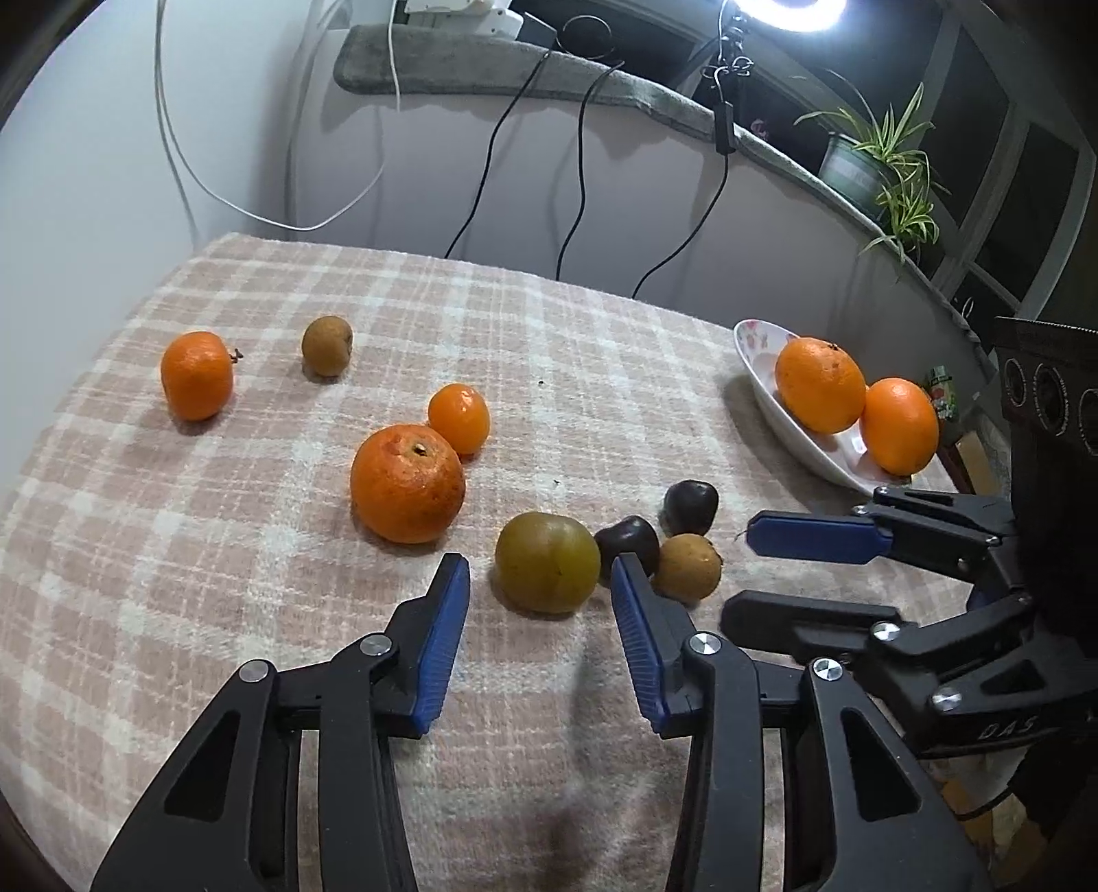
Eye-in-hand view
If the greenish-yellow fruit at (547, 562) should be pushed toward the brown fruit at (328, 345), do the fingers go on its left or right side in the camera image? right
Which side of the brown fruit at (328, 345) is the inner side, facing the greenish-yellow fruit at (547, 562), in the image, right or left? right
